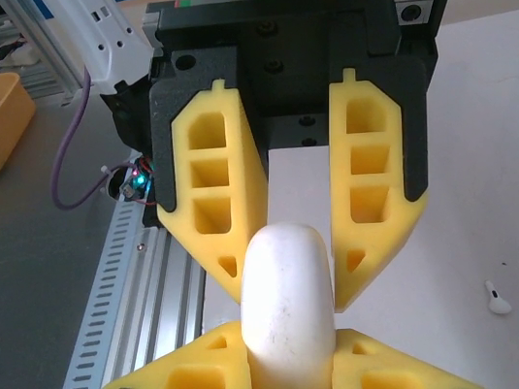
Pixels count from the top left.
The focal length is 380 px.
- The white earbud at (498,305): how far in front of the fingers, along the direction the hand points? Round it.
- ~7in
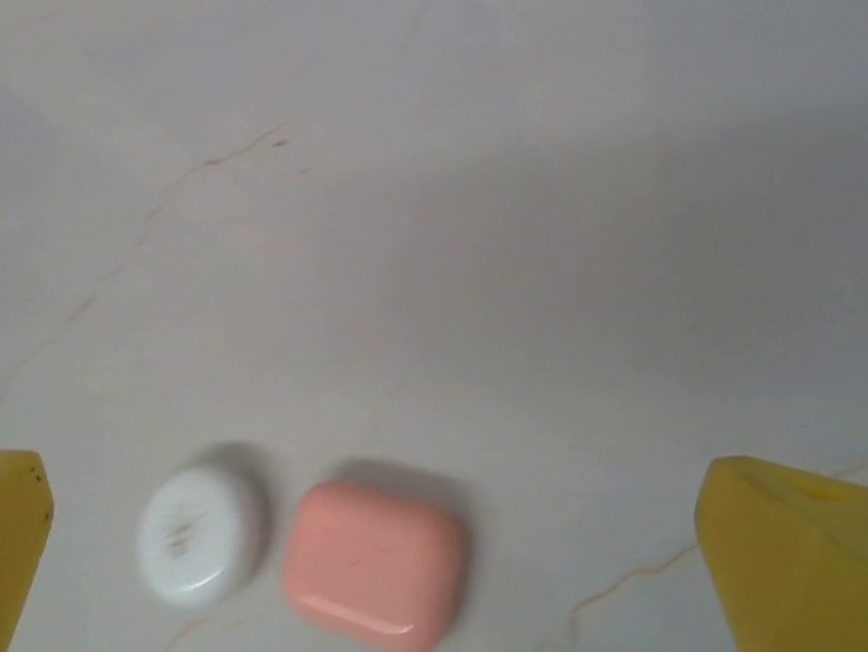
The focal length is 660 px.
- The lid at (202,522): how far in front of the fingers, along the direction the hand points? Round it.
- ~4in
